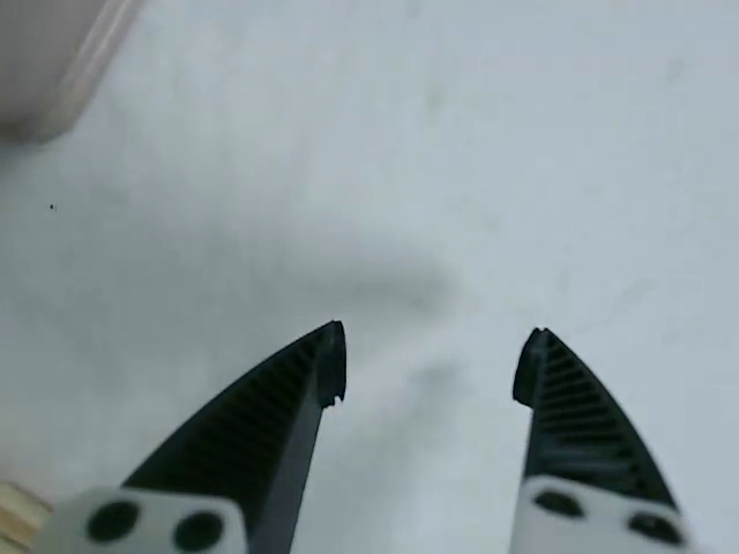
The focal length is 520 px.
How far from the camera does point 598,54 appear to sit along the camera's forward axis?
0.474 feet

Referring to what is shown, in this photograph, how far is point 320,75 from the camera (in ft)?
0.455

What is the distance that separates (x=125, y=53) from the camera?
0.437ft

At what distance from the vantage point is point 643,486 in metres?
0.081

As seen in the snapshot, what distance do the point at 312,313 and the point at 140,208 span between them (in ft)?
0.175

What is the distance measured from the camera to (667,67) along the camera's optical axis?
14.6cm

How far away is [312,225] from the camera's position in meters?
0.143

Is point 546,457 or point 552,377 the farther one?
point 552,377

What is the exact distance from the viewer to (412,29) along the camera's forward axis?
0.457 feet

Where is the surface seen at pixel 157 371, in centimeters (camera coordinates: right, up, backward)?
(-6.2, -2.6, -14.5)

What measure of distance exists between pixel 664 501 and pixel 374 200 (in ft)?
0.318

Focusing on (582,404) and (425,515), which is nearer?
(582,404)

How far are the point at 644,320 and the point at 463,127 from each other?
0.257 feet

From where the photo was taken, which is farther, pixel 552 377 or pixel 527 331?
pixel 527 331

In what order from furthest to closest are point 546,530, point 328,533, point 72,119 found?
1. point 328,533
2. point 72,119
3. point 546,530

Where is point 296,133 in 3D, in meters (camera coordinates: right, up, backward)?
(-0.023, 0.039, -0.140)

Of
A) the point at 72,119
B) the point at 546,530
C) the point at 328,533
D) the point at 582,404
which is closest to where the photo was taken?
the point at 546,530

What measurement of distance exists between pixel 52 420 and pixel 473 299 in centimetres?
12.2

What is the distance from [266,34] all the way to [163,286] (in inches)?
2.85

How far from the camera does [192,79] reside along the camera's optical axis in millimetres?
136

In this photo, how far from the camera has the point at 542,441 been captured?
0.090 metres

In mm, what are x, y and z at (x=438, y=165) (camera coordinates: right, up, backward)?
(16, 31, -144)

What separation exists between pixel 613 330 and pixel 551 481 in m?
0.088
